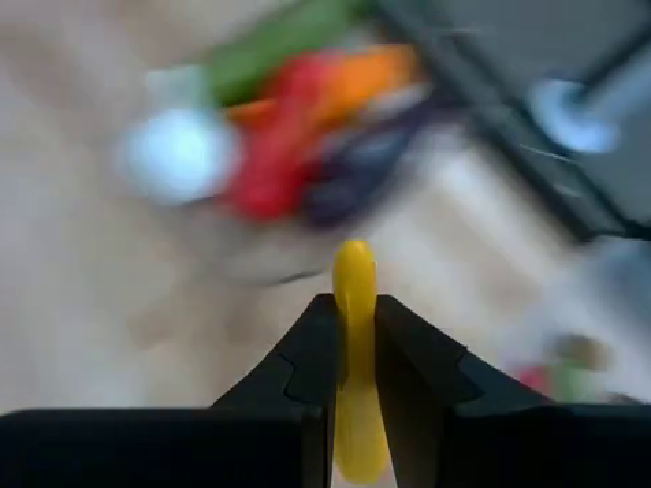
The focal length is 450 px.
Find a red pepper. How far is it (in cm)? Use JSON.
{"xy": [270, 179], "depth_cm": 25.7}
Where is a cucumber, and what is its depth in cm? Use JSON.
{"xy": [309, 25], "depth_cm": 29.3}
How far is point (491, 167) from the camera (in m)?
0.355
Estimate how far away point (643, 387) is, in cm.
32.1
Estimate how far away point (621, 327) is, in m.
0.328
